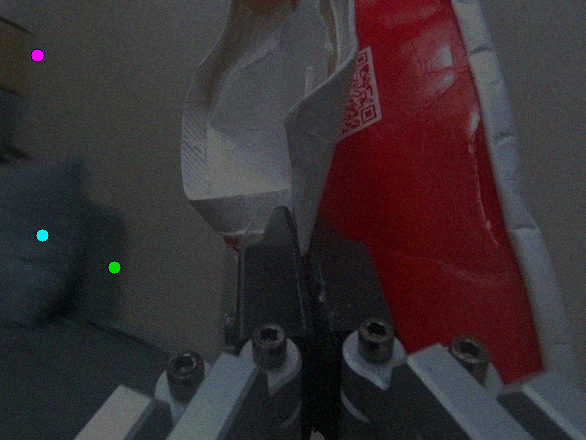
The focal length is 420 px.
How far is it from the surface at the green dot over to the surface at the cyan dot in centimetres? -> 21
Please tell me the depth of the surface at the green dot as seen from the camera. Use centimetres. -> 119
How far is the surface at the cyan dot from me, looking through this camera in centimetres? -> 116
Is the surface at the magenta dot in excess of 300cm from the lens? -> no
